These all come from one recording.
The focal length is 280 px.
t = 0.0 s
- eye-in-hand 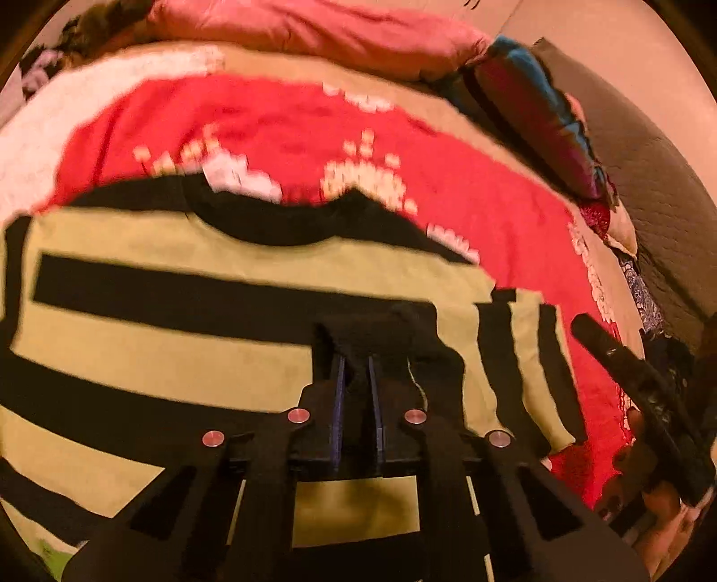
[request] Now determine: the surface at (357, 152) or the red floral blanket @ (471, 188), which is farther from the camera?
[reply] red floral blanket @ (471, 188)
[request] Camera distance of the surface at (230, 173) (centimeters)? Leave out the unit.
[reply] 19.9
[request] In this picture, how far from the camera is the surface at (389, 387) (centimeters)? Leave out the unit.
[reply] 9.6
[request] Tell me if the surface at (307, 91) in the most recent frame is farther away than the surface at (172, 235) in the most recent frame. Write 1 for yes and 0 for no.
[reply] 1
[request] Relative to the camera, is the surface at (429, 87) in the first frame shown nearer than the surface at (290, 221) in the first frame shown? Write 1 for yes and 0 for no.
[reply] 0
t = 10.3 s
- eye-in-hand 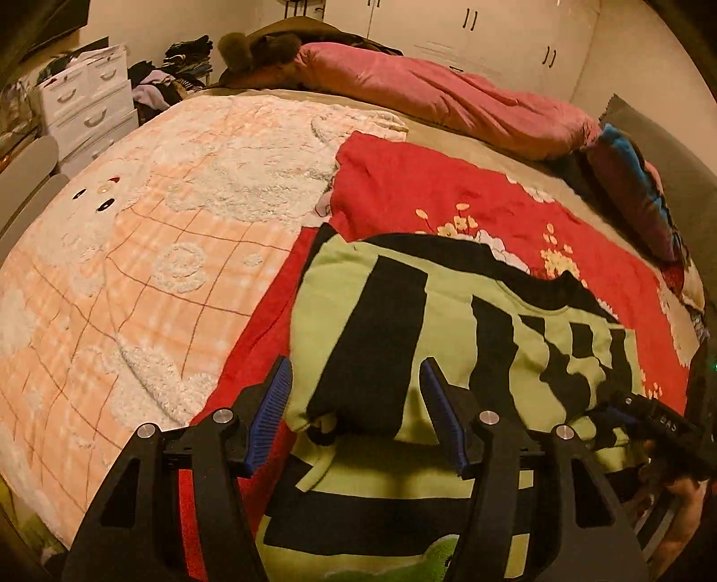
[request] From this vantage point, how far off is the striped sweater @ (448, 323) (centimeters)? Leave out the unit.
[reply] 18.0
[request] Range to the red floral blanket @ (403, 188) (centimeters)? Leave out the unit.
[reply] 33.1
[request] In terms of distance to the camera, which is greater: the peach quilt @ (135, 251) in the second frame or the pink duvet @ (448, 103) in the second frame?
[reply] pink duvet
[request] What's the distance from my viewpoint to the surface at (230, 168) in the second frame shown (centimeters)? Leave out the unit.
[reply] 33.8
